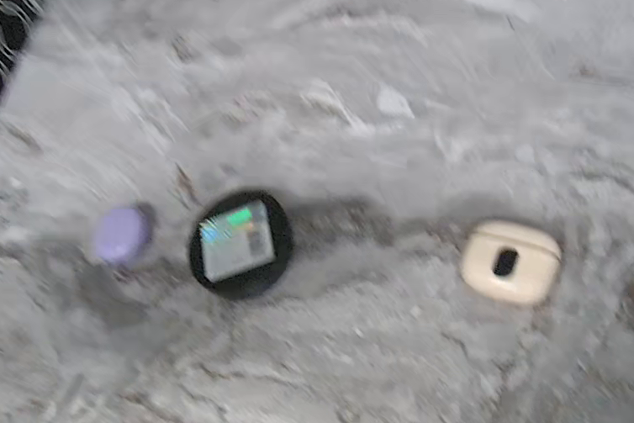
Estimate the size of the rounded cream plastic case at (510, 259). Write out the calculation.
Actual size ≈ 4.5 cm
Edge pixels: (498, 299), (522, 226)
Apparent size = sqrt((522 - 498)^2 + (299 - 226)^2) = 77 px
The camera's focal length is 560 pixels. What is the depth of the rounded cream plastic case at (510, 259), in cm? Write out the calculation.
Distance from the camera = focal length * actual size / apparent size = 560 * 4.5 / 77 = 32.7 cm
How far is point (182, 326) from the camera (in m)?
0.440
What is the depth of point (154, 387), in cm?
42.7
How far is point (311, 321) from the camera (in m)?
0.402
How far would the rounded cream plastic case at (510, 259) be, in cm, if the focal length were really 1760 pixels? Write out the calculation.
Distance from the camera = focal length * actual size / apparent size = 1760 * 4.5 / 77 = 102.9 cm
